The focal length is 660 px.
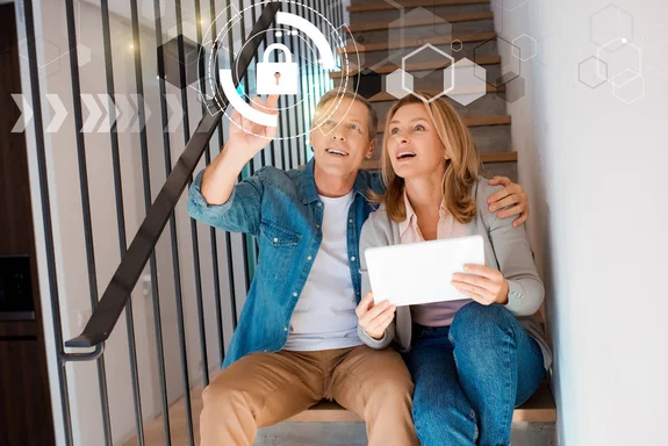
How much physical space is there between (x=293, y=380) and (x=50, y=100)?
1.78 meters

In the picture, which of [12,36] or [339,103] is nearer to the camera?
[339,103]

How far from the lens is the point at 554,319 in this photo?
1209 mm

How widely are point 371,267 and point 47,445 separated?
2073 mm

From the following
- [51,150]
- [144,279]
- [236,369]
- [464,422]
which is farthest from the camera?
[144,279]

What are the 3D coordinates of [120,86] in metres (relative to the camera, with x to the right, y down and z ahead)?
(-0.94, -0.60, 2.91)

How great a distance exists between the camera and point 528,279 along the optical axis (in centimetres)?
117

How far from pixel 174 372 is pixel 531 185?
2.46 m

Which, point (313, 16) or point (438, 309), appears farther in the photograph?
point (313, 16)

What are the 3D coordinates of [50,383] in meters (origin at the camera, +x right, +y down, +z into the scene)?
(-1.10, 0.62, 2.57)

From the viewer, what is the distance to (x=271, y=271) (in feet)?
4.49

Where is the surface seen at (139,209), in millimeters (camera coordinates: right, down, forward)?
(-913, -63, 3109)

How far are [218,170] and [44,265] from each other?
1617 mm

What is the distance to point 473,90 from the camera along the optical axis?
196cm

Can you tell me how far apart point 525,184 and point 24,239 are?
192 cm

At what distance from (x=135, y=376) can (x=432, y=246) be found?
0.62 metres

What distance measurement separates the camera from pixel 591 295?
2.85 ft

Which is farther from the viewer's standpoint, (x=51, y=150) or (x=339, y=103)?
(x=51, y=150)

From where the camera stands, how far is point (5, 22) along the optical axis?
8.40 feet

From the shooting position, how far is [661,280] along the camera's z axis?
62 cm

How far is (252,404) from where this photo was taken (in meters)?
1.18

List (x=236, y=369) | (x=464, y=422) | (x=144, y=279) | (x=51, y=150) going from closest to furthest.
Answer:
1. (x=464, y=422)
2. (x=236, y=369)
3. (x=51, y=150)
4. (x=144, y=279)

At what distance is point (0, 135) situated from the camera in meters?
2.53
